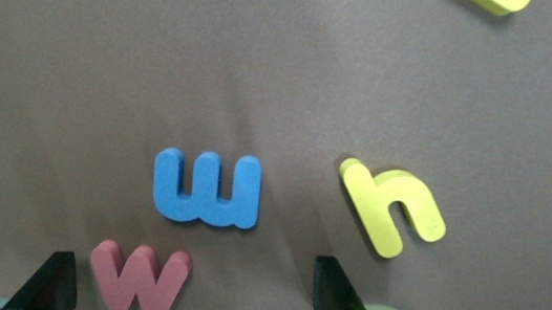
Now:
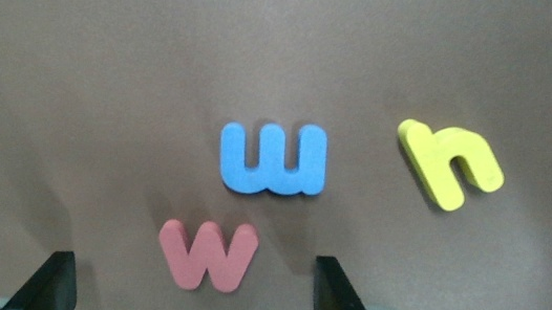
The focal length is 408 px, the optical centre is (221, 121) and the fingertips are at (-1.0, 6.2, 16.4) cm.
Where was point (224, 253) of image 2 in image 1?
[153, 280]
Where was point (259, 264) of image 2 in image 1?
[190, 294]
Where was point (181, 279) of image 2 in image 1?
[110, 302]
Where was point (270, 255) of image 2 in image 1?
[201, 285]
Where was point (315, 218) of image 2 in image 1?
[248, 252]
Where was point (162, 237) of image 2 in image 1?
[93, 258]
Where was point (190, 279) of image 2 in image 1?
[119, 303]
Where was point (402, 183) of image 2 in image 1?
[339, 224]
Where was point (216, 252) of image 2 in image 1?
[146, 279]
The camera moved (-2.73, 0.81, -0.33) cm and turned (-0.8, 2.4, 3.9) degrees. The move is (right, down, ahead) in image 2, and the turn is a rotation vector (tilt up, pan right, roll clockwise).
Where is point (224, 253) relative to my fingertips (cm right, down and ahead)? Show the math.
Same point in image 1: (153, 280)
Lens distortion: small
Corrected for the turn = (153, 280) rotated by (0.8, -2.4, -3.9) degrees = (147, 279)
Parallax in x = 147 - 224 = -77 px
Pixels from centre = 147 - 221 = -74 px
Depth = (focal length · move right - pixels from centre · move ahead) / parallax = (408 · (-2.73) - (-74) · (-0.33)) / (-77) = (-1113.84 - 24.42) / (-77) = -1138.26 / (-77) = 14.8 cm
Right of the camera = (x - centre x) · depth / focal length = (224 - 221) · 14.8 / 408 = 0.1 cm
Down from the camera = (y - centre y) · depth / focal length = (253 - 121) · 14.8 / 408 = 4.8 cm
From the fingertips = (right, down, depth) - fingertips = (0.1, 4.8, 14.8) - (-1.0, 6.2, 16.4) = (1.1, -1.4, -1.6) cm
Between the fingers? maybe
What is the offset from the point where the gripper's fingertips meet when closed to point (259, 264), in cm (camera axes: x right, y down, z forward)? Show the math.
Same point in image 1: (190, 294)
Lens distortion: small
Corrected for the turn = (190, 294) rotated by (0.8, -2.4, -3.9) degrees = (185, 290)
Parallax in x = 185 - 259 = -74 px
Pixels from centre = 185 - 221 = -36 px
Depth = (focal length · move right - pixels from centre · move ahead) / parallax = (408 · (-2.73) - (-36) · (-0.33)) / (-74) = (-1113.84 - 11.88) / (-74) = -1125.72 / (-74) = 15.2 cm
Right of the camera = (x - centre x) · depth / focal length = (259 - 221) · 15.2 / 408 = 1.4 cm
Down from the camera = (y - centre y) · depth / focal length = (264 - 121) · 15.2 / 408 = 5.3 cm
From the fingertips = (right, down, depth) - fingertips = (1.4, 5.3, 15.2) - (-1.0, 6.2, 16.4) = (2.4, -0.9, -1.2) cm
Between the fingers? maybe
